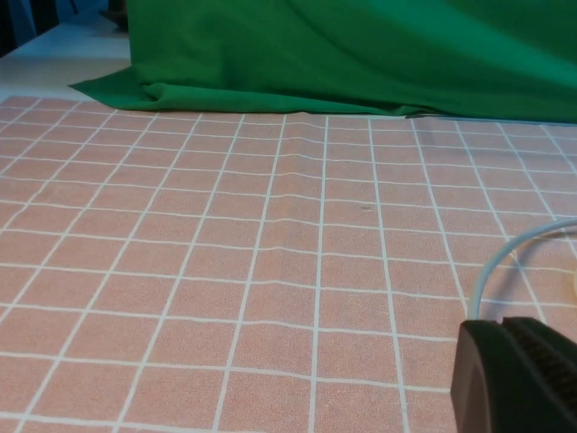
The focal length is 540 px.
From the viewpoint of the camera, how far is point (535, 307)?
361 millimetres

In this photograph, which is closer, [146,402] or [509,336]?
[509,336]

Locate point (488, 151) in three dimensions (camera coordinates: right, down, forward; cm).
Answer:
(20.7, -6.7, 56.2)

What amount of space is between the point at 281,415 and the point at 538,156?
41.1 cm

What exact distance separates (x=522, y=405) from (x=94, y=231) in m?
0.386

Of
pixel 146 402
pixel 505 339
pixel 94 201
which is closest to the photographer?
pixel 505 339

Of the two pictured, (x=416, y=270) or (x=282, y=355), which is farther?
(x=416, y=270)

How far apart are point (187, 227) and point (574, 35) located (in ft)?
1.535

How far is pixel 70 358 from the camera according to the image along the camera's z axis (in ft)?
1.031

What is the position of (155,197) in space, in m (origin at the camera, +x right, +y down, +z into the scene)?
(-0.114, -0.016, 0.470)

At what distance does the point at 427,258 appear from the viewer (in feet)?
1.330

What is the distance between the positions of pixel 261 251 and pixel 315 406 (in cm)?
14.4

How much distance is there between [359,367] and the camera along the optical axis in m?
0.313

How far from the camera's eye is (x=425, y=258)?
0.405 m

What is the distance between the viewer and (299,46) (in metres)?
0.630

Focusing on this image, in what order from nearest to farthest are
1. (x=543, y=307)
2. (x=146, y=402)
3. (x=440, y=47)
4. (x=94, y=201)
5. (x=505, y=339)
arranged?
(x=505, y=339) < (x=146, y=402) < (x=543, y=307) < (x=94, y=201) < (x=440, y=47)

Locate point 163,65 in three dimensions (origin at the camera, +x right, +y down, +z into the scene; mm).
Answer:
(-148, -179, 649)

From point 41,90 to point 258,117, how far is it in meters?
0.282

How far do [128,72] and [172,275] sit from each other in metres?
0.439

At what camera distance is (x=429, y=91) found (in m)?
0.632

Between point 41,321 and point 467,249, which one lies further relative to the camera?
point 467,249

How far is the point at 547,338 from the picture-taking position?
10.5 cm

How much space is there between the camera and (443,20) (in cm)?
59.8
